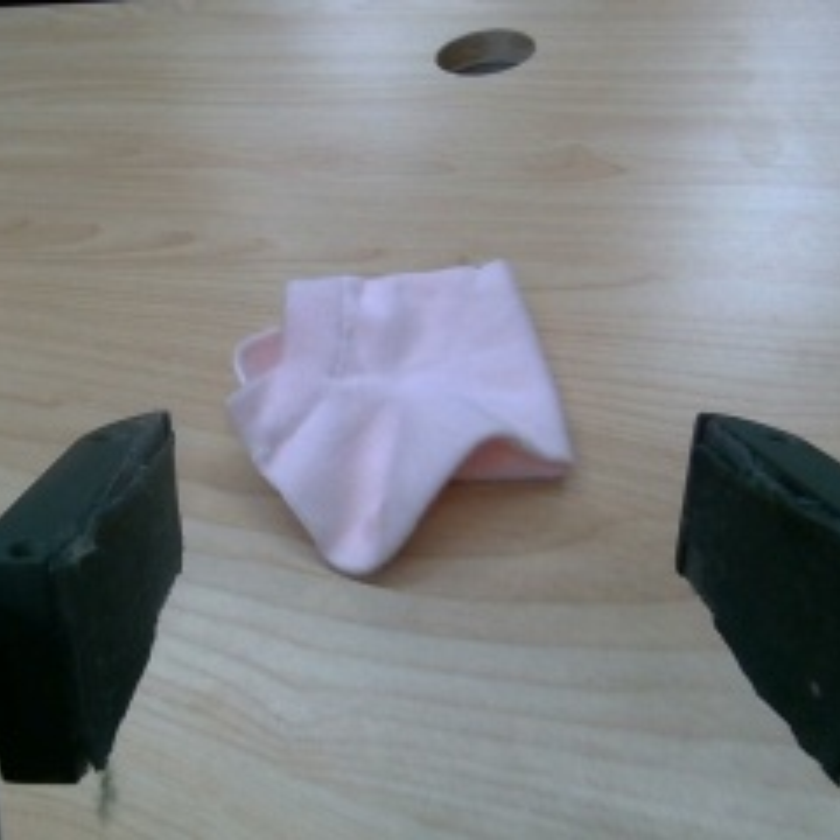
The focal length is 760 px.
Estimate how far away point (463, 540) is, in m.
0.201
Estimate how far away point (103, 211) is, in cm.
34.5
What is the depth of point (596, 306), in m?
0.249
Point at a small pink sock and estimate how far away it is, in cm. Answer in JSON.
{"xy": [393, 400], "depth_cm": 21.9}
